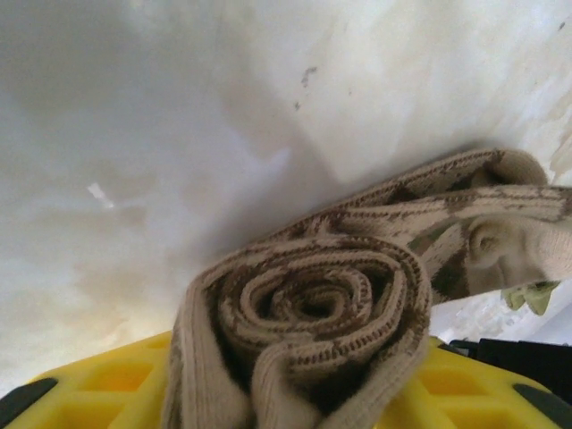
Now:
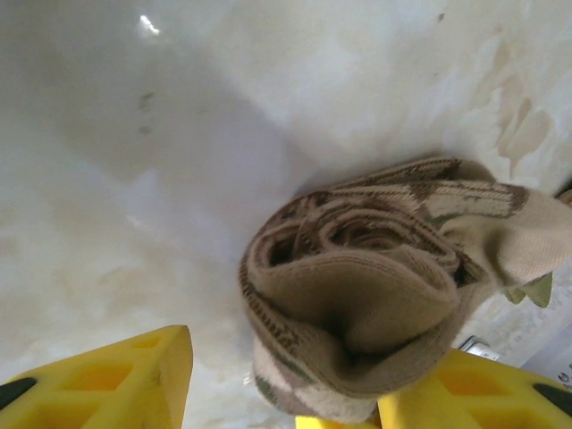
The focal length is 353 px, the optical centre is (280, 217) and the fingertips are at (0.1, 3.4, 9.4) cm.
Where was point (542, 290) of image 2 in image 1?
[545, 299]
